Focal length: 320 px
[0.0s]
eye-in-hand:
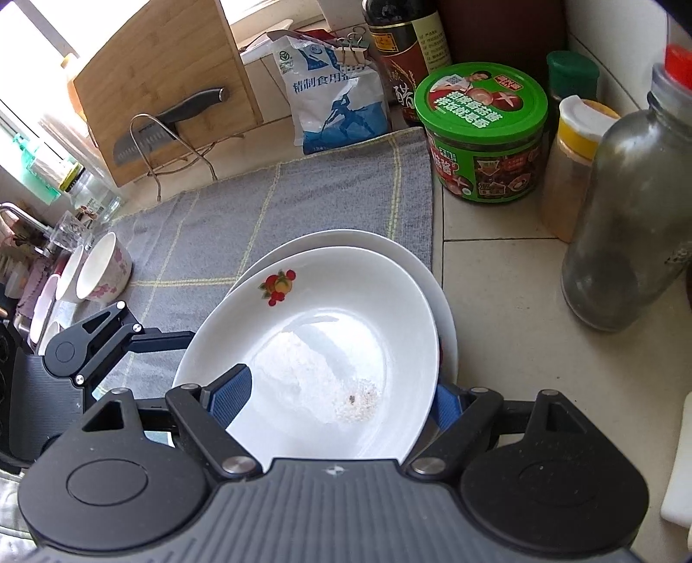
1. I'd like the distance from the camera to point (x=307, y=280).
8 inches
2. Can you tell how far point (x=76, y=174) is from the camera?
20 inches
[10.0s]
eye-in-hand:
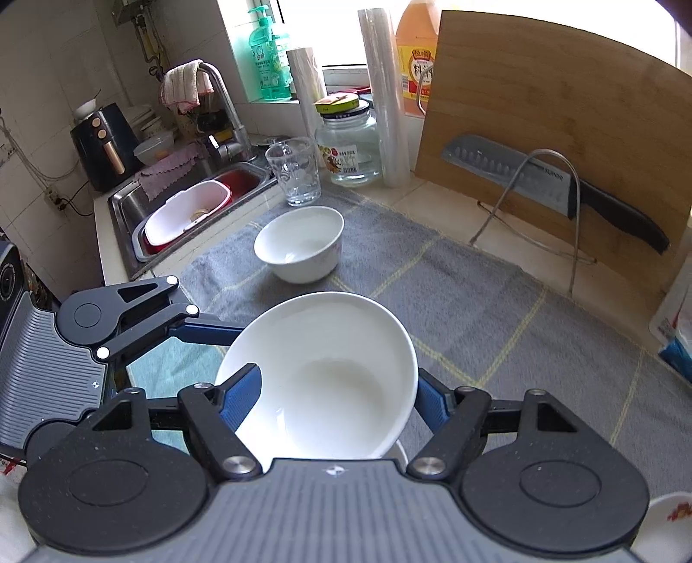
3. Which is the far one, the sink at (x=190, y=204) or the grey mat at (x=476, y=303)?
the sink
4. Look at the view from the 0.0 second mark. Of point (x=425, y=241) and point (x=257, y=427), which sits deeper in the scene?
point (x=425, y=241)
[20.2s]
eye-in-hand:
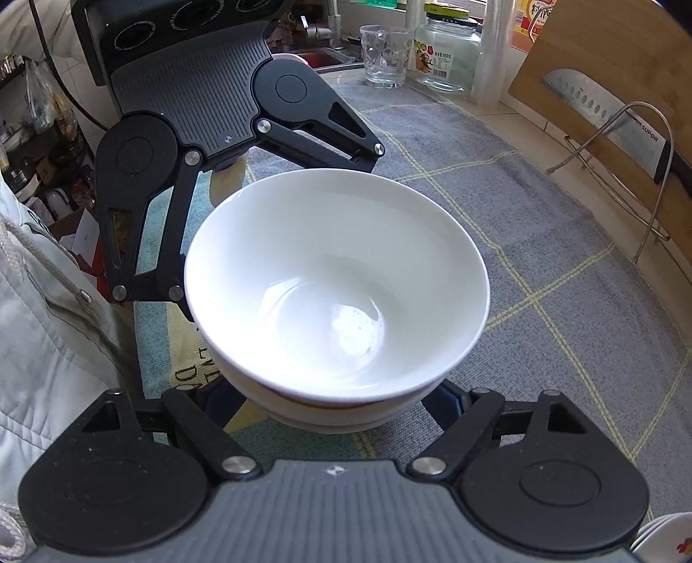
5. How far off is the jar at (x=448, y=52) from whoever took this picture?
14 inches
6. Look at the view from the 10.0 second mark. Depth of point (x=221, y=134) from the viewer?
36 inches
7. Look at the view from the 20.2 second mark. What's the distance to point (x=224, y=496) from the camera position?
2 inches
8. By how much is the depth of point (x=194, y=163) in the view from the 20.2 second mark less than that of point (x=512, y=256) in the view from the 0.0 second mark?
3 inches
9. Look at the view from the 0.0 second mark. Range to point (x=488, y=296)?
8 inches
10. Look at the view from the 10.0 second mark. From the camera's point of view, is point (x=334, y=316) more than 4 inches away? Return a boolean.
true
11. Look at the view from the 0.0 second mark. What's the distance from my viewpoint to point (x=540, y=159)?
8 inches
